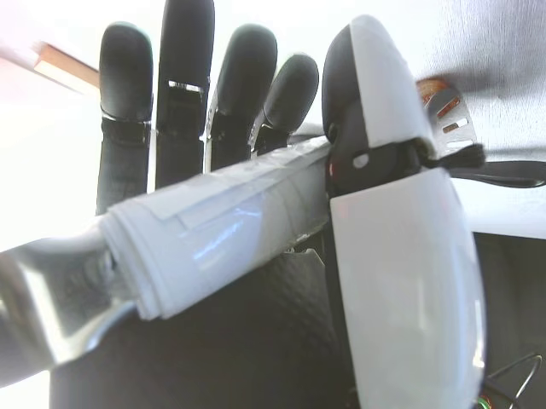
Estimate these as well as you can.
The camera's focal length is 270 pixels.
the surface at <438, 86> z-depth: 0.154 m
